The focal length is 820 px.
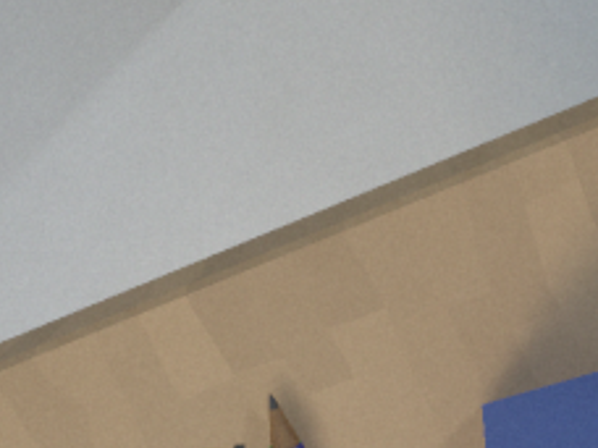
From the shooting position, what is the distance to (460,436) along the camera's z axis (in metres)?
0.218

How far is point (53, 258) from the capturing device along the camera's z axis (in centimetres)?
92.7

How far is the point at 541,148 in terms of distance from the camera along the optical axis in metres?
0.194

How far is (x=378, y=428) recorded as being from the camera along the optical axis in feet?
0.727
